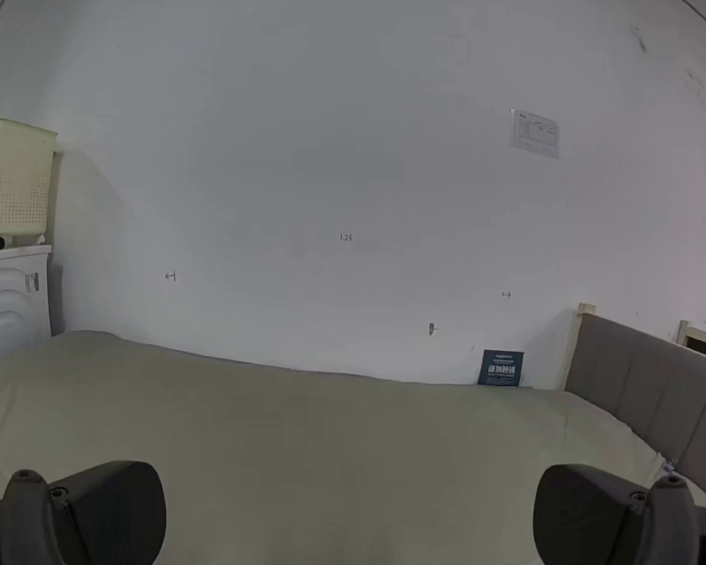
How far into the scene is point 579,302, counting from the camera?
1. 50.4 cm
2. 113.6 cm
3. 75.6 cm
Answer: 2
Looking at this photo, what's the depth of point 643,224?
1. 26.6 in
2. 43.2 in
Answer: 2
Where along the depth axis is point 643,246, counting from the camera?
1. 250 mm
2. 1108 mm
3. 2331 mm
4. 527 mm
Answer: 2
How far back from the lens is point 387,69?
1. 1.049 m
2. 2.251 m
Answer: 1
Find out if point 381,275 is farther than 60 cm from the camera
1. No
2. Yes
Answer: 2
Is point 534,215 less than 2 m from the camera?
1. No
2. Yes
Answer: 2
